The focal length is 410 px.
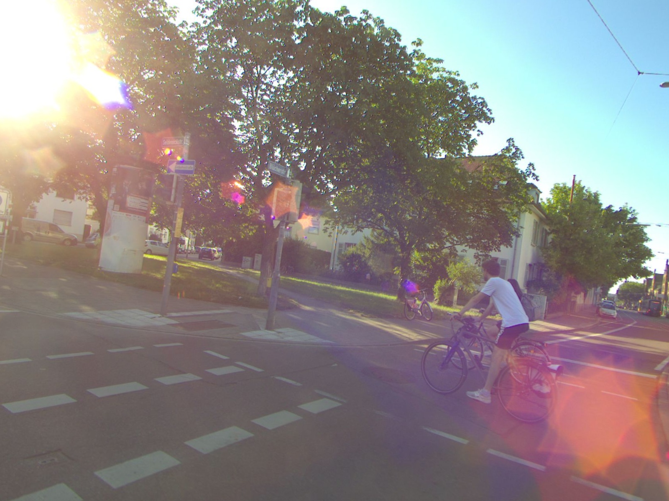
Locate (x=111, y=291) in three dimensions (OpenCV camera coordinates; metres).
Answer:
(-6.13, 1.10, 11.36)

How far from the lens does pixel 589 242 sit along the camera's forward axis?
3126cm

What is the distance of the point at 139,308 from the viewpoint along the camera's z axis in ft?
31.1

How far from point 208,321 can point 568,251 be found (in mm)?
32349

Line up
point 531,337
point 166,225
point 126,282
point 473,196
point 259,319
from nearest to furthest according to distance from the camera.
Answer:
point 531,337 → point 259,319 → point 126,282 → point 473,196 → point 166,225

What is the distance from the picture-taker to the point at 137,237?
14508 millimetres

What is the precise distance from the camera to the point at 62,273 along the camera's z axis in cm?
1428

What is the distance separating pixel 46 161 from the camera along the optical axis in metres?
17.5

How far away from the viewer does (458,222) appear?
16.8 metres

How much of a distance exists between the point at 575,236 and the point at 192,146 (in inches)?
1195

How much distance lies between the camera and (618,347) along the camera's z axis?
603 inches

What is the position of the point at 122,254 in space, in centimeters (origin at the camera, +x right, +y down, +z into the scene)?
(-725, 12, 1422)

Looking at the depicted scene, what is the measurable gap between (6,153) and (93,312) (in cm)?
1183

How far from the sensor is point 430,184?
45.2 ft

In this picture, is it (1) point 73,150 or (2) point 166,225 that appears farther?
(2) point 166,225

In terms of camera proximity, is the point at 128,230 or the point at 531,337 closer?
the point at 531,337

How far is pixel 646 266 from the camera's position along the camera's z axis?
125 ft

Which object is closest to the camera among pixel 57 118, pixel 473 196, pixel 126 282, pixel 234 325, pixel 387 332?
pixel 234 325

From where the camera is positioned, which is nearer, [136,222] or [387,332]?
[387,332]

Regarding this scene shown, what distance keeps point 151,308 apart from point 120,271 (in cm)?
559

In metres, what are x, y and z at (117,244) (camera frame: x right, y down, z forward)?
(-7.39, -0.19, 14.15)

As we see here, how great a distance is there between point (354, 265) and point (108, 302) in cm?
2463

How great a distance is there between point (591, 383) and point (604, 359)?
4.72 metres
